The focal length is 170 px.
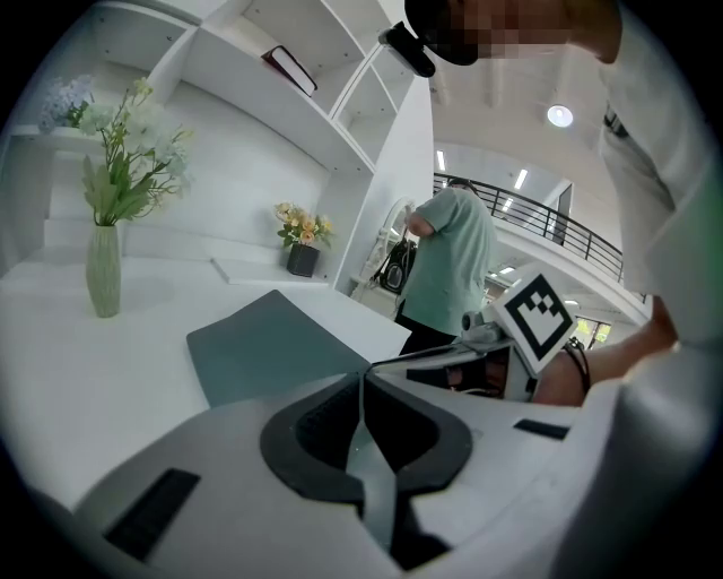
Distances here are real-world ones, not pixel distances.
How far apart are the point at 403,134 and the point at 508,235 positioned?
3.730m

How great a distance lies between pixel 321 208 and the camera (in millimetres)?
752

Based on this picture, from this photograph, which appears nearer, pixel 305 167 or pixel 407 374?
pixel 407 374

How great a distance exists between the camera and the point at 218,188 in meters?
0.402

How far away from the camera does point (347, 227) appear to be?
68.6cm

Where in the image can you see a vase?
(104, 273)

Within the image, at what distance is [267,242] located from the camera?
642 millimetres

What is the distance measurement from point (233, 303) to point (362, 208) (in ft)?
1.869

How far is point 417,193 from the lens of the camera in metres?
1.715

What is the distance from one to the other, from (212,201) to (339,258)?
1.668 feet

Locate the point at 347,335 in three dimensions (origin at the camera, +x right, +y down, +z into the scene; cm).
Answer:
(-3.2, 10.9, 40.0)

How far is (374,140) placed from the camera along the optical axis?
0.597 meters

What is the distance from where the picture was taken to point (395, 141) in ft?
3.348

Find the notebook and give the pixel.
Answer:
[266,344]

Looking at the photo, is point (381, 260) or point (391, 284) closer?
point (391, 284)

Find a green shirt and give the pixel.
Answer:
[453, 260]

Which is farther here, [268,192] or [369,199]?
[369,199]

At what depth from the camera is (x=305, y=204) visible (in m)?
0.709

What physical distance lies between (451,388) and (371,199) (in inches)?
47.72

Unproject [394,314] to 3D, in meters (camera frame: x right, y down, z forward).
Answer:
(0.239, 0.176, 1.175)
